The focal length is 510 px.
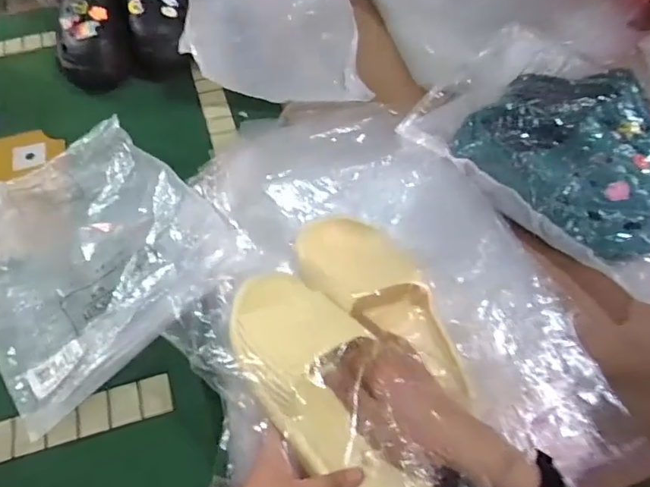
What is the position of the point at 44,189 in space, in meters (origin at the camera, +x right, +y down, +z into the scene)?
(-0.367, -0.071, 0.639)

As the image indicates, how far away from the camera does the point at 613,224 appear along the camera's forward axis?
57.8cm

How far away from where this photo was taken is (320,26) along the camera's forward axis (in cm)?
81.3

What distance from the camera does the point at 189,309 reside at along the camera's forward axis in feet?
1.530

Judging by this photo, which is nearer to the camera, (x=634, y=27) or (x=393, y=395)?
(x=393, y=395)

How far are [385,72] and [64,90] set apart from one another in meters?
0.492

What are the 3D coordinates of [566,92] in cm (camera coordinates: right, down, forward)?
(27.4, -17.4, 58.9)

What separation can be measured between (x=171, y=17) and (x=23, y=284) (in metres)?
0.432

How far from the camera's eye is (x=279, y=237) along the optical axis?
0.553m

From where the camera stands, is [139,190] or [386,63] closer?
[139,190]

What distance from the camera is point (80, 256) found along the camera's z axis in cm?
58.0

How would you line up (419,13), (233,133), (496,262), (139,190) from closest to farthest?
(496,262)
(139,190)
(233,133)
(419,13)

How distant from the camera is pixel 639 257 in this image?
1.872ft

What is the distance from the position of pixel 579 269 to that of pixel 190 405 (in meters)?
0.457

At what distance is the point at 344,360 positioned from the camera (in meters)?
0.443

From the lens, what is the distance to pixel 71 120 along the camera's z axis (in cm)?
72.0

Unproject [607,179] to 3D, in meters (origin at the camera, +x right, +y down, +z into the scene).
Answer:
(0.312, -0.072, 0.582)

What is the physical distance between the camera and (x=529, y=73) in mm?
669

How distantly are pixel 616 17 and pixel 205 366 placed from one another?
72.9 centimetres

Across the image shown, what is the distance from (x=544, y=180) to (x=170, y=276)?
0.433 meters

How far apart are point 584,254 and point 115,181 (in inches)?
22.43

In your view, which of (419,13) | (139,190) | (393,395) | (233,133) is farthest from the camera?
(419,13)

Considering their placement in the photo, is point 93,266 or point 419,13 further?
point 419,13
